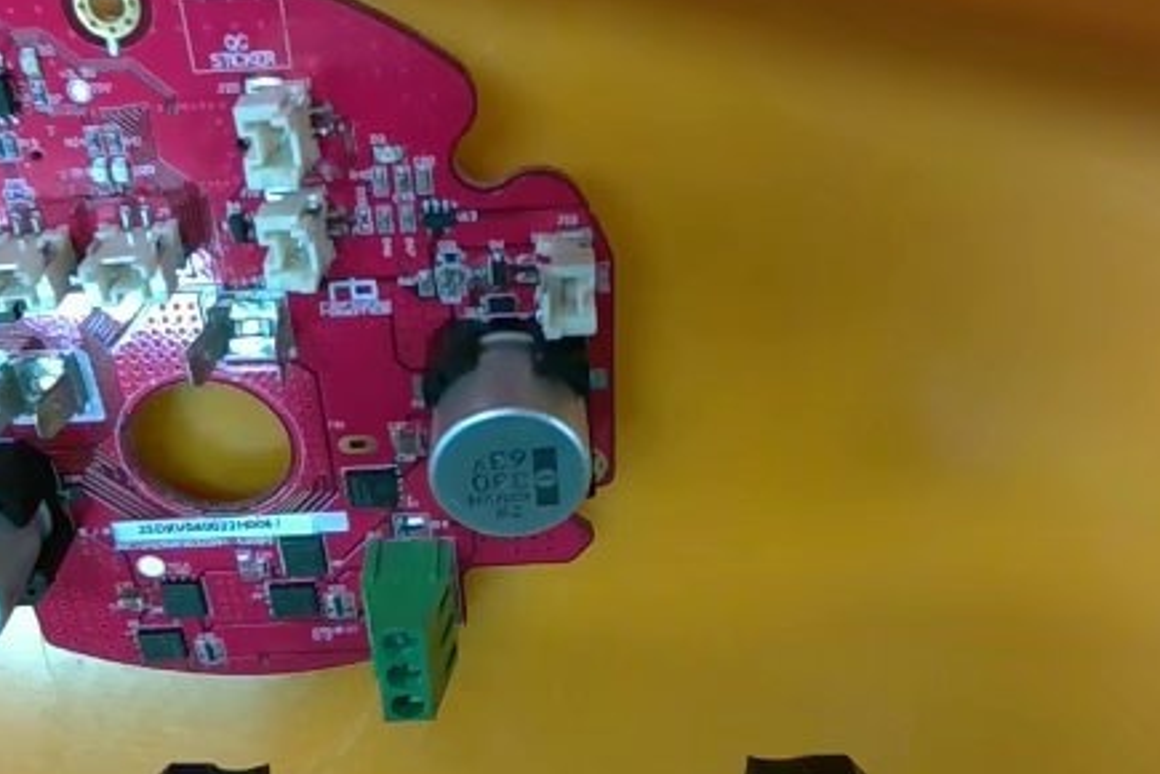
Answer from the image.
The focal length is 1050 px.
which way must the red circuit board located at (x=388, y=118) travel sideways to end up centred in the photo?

right

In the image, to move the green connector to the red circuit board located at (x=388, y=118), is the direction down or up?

up

